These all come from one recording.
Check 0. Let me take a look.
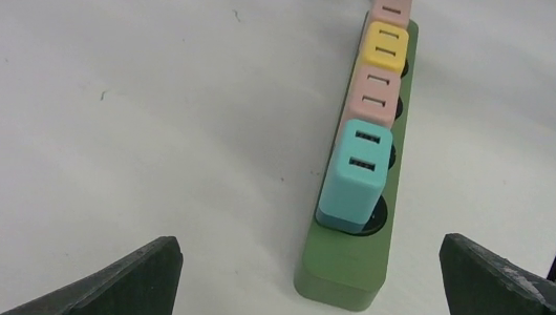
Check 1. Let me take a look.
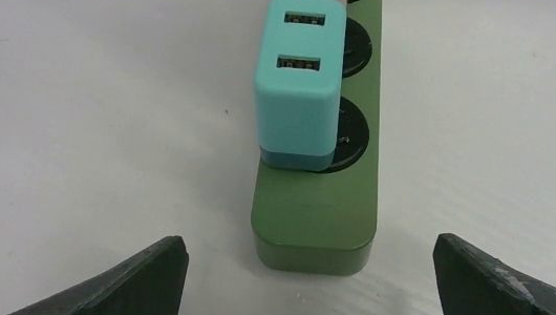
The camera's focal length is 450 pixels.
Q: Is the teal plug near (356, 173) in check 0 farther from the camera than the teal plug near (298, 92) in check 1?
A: yes
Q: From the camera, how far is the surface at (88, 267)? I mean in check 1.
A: 185 millimeters
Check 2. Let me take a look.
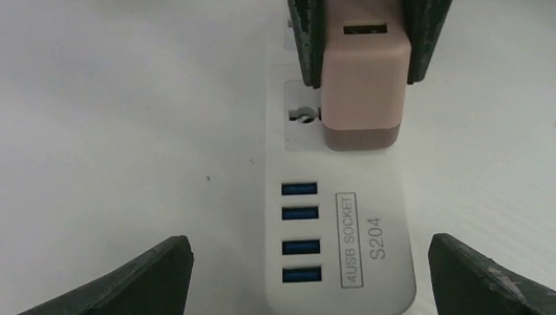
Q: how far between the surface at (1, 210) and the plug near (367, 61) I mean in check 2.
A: 173 millimeters
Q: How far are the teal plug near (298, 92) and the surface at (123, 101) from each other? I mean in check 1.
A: 126 millimeters
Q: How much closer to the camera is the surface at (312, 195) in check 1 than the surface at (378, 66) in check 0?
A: 99 millimeters
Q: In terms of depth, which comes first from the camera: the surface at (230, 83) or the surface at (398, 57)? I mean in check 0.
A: the surface at (398, 57)
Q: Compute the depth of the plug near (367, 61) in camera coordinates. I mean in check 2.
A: 129 millimeters
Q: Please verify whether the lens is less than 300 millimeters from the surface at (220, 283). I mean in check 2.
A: yes
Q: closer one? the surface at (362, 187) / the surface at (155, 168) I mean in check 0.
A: the surface at (362, 187)
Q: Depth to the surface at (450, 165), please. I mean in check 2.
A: 197 millimeters
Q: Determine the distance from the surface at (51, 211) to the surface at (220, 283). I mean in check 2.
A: 83 millimeters
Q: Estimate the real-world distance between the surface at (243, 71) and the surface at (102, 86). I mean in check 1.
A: 69 millimeters
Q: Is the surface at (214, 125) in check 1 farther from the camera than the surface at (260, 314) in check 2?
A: yes
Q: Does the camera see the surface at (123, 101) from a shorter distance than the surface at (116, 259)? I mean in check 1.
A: no
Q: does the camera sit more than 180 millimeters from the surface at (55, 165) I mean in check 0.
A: yes
